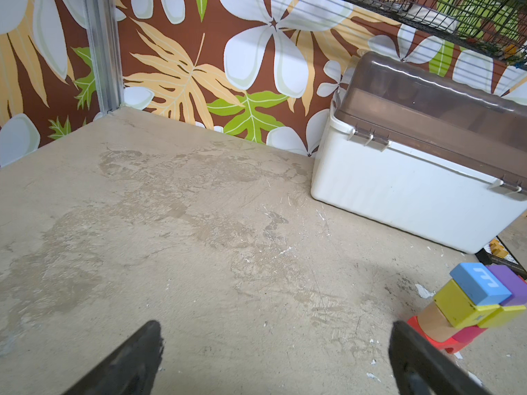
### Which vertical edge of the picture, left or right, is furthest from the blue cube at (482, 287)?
Left

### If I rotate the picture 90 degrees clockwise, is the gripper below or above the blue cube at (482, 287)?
Above

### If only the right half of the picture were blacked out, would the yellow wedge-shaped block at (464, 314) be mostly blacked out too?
Yes

